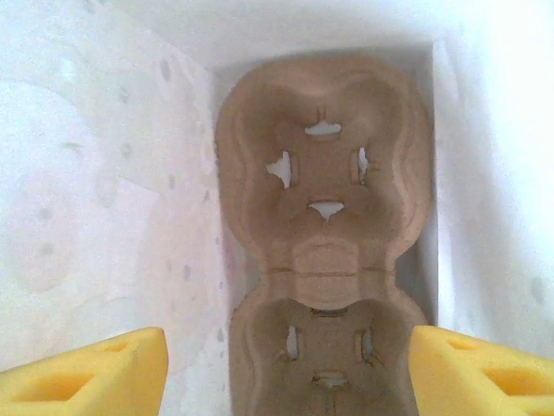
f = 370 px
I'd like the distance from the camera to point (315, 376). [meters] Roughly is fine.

Approximately 0.23 meters.

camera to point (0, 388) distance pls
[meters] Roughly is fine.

Approximately 0.07 meters.

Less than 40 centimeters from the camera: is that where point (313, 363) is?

Yes.

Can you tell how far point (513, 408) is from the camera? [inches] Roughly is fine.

Approximately 2 inches.

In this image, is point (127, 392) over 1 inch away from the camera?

Yes.

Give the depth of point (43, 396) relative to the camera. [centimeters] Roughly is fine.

Approximately 7 centimeters.

